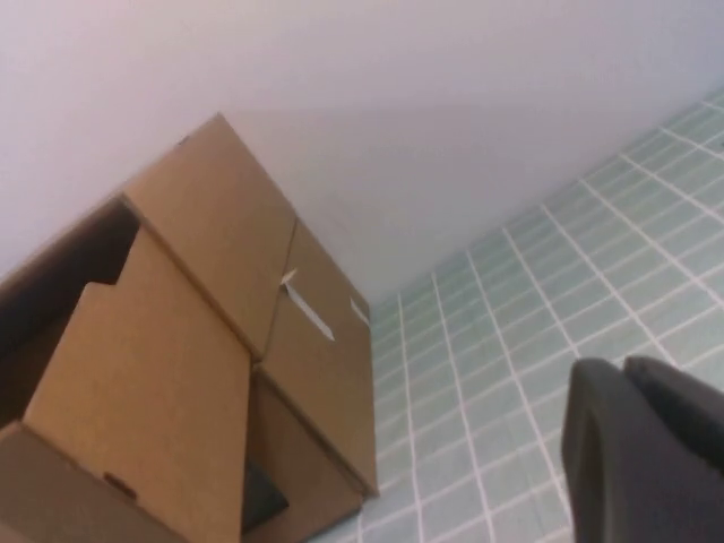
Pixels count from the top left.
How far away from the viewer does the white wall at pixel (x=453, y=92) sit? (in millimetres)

Depth: 754 millimetres.

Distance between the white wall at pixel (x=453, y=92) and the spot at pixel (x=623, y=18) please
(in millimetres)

Estimated: 191 millimetres.

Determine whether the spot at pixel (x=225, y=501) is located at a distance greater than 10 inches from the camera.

yes

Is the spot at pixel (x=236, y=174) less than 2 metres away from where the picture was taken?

yes

